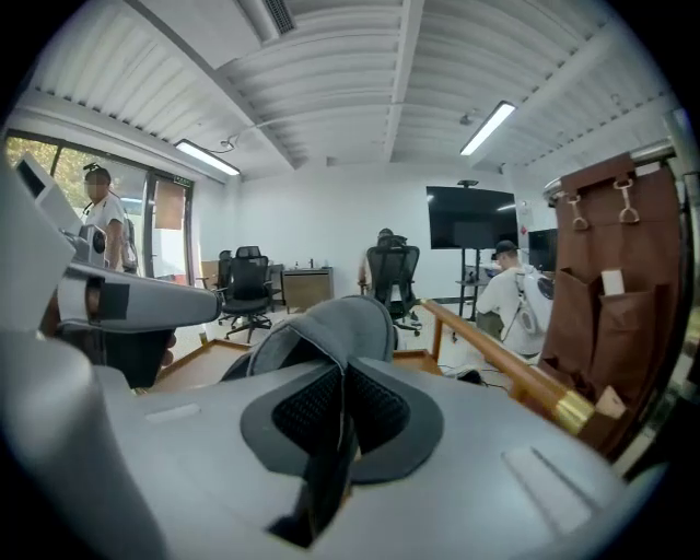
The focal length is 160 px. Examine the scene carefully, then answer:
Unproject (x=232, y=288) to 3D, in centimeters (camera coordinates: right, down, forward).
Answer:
(-147.5, 14.8, 189.4)

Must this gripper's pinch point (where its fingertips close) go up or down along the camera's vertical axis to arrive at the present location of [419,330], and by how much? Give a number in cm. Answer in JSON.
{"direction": "down", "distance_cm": 60.1}

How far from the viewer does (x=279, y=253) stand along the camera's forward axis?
9.705ft

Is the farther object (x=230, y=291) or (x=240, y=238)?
(x=240, y=238)

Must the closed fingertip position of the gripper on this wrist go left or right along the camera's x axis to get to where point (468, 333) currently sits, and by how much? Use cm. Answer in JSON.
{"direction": "right", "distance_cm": 19.4}

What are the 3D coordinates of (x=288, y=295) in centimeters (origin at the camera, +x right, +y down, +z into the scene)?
(-98.3, 32.2, 269.6)

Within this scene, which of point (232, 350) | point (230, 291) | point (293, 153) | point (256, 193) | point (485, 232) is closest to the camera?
point (232, 350)

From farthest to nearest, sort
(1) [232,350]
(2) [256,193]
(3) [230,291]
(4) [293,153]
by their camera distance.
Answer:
(2) [256,193]
(4) [293,153]
(3) [230,291]
(1) [232,350]

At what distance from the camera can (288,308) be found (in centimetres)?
272.0

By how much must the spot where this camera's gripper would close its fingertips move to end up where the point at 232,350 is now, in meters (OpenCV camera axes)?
(-0.325, 0.162, 0.297)

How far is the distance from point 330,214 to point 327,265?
2.935 ft

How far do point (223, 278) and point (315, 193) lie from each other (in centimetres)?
212.2

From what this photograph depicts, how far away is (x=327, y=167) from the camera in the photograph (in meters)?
2.731

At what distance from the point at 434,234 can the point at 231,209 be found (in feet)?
11.950

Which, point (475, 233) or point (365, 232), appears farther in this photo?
point (365, 232)

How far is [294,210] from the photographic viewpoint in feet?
9.361

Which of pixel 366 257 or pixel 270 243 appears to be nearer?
pixel 366 257

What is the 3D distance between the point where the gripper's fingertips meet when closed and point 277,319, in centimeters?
248.4

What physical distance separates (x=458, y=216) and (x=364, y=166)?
1969mm

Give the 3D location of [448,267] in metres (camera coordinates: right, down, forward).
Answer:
(1.820, -0.167, 2.659)

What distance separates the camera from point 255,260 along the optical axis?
200.4cm

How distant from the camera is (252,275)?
1954 mm

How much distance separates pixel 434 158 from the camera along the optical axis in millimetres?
2508

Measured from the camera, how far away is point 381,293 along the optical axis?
1570 mm

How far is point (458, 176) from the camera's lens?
8.152ft

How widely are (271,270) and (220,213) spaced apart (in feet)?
5.715

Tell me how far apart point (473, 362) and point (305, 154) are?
3.757 m
